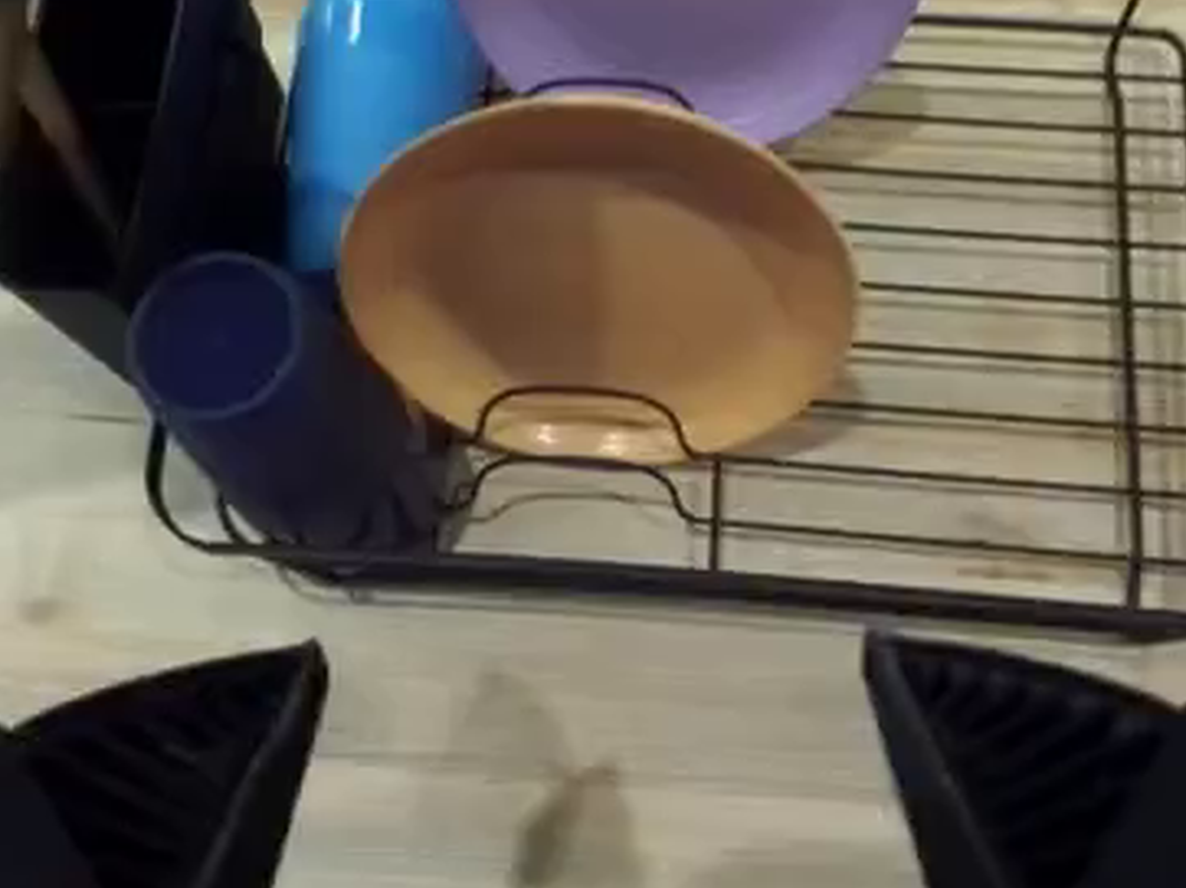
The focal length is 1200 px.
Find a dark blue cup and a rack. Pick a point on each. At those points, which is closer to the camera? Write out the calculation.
Dark blue cup: pixel (270, 391), depth ≈ 33.1 cm
Rack: pixel (1046, 476), depth ≈ 47.9 cm
Compare the depths: 33.1 < 47.9
Closer to the camera: dark blue cup
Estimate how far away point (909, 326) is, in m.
0.500
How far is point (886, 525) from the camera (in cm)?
47.6
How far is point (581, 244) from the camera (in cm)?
40.6
